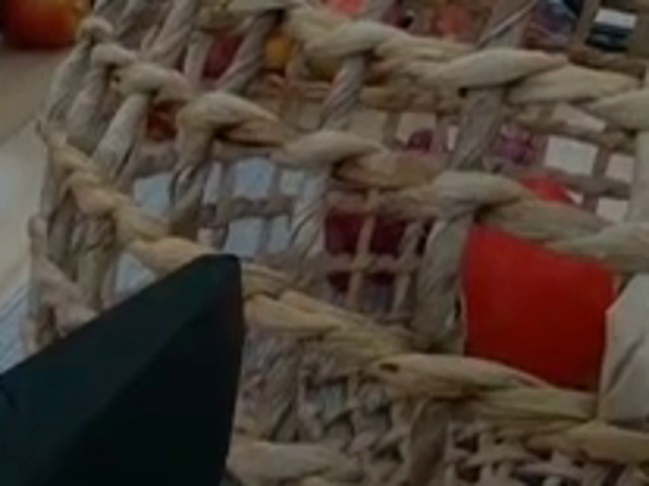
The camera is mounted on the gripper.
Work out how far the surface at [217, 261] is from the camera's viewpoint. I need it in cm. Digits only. 10.4
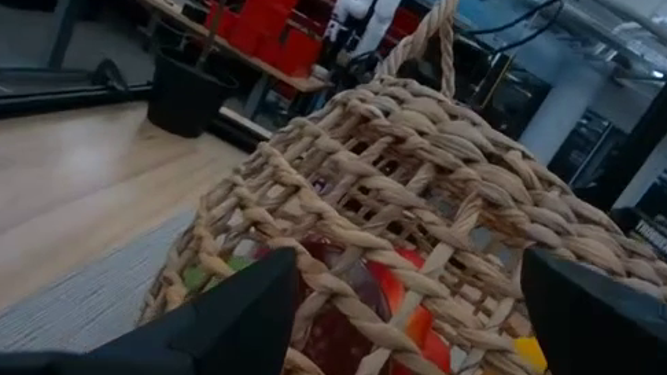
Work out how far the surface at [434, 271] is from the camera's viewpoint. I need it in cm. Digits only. 16.2
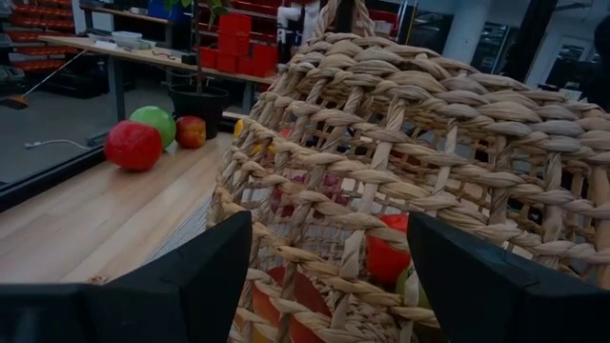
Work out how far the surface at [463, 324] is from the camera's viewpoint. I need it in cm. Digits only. 7.6
